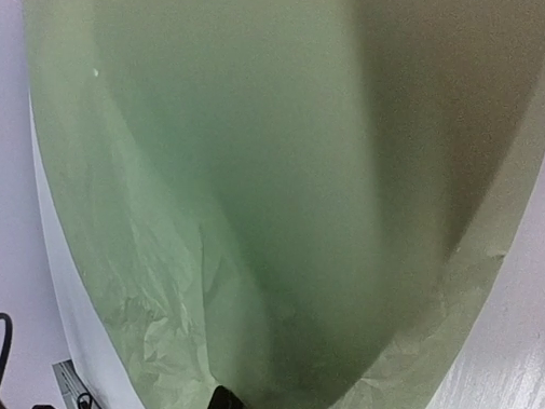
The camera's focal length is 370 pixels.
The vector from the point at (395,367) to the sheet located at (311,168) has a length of 0.071 m.
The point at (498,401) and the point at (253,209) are 0.110 m apart.
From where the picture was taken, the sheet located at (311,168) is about 0.120 m away.
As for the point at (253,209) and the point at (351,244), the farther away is the point at (253,209).
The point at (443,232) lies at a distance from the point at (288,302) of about 0.067 m.
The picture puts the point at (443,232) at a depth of 0.093 m.
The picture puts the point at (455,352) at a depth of 0.096 m.
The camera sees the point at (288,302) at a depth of 0.138 m.
